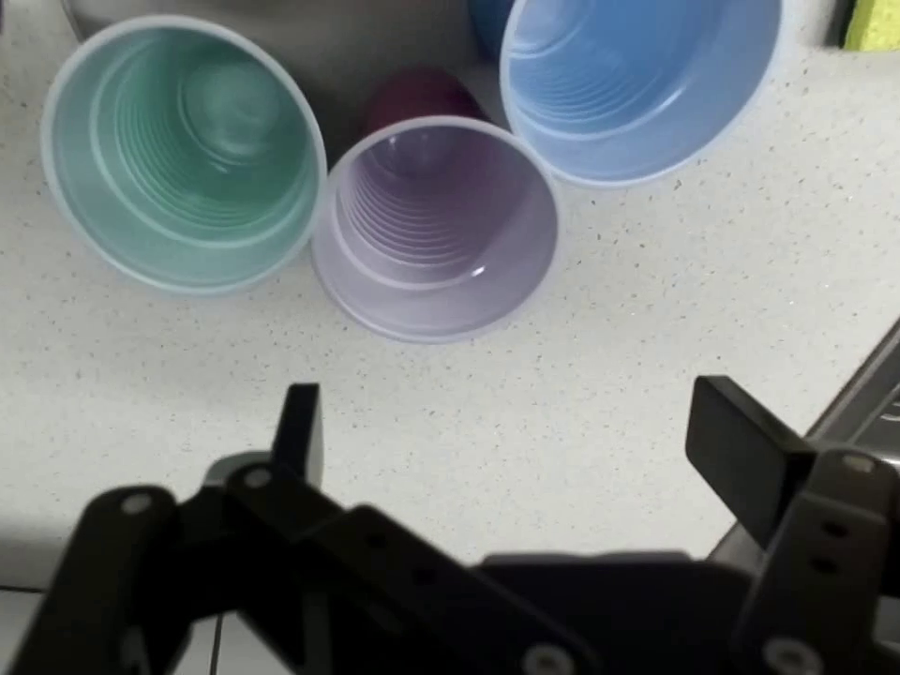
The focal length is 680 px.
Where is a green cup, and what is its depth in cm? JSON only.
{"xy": [184, 155], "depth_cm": 31.3}
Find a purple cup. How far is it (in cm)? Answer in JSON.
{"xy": [437, 225], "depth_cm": 32.7}
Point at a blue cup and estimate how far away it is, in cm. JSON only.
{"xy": [638, 85], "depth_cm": 27.0}
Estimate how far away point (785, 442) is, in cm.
12.5
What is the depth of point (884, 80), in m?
0.350
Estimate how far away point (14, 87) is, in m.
0.325
